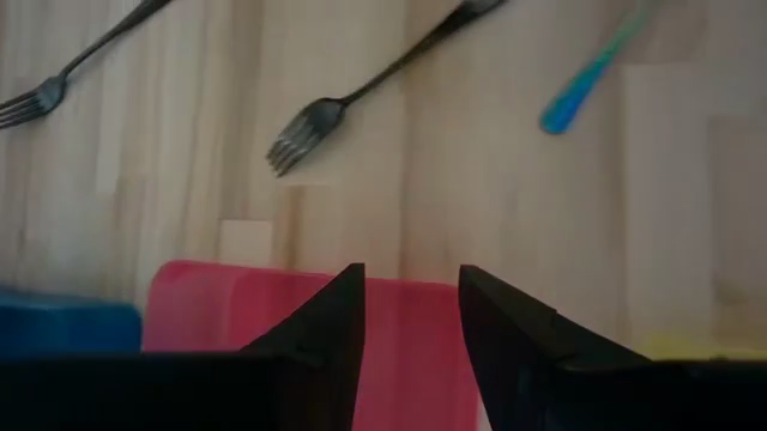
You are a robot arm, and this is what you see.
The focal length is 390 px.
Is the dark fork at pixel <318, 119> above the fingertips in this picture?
Yes
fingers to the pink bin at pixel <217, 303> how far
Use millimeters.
221 mm
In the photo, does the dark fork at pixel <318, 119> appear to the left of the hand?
Yes
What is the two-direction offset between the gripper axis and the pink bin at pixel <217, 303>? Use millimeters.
Left: 133 mm and down: 99 mm
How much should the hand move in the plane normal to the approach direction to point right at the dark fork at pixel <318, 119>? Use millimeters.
Left: 58 mm and up: 29 mm
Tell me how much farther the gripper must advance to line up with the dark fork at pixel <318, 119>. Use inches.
7.1 in
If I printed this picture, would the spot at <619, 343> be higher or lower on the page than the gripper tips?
Lower
